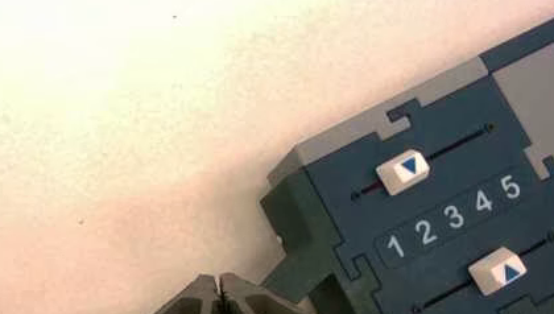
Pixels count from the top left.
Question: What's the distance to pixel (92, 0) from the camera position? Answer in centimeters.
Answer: About 35.7 centimetres from the camera.

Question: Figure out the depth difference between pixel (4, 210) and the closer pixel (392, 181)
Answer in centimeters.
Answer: by 5.1 centimetres

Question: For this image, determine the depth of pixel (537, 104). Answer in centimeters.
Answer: That's 29.1 centimetres.

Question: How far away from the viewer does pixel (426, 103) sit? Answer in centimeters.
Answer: Approximately 28.1 centimetres.

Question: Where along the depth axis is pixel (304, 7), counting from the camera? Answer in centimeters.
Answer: Close to 37.9 centimetres.

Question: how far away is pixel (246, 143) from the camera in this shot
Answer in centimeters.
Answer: Its depth is about 34.7 centimetres.

